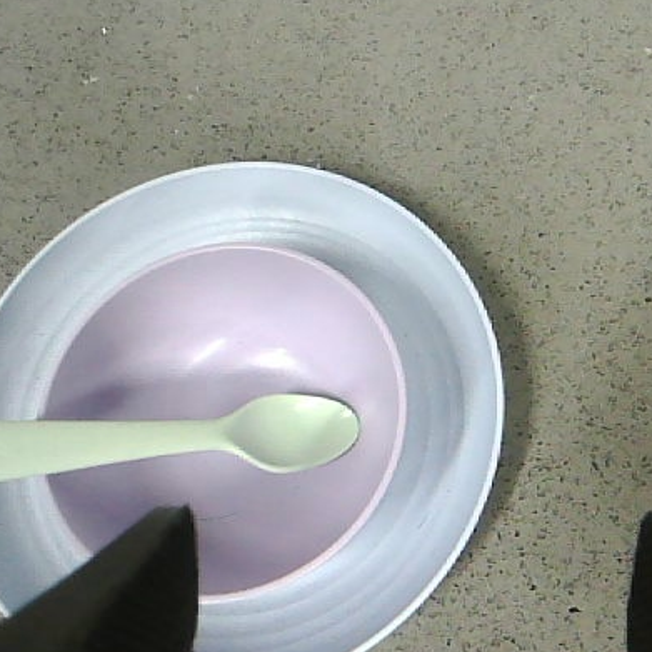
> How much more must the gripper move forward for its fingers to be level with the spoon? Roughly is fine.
202 mm
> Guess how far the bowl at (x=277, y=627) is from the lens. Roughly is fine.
318 mm
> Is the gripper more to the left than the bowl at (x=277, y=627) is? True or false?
False
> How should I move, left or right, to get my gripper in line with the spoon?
Left
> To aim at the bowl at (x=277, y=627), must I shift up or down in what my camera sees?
Down
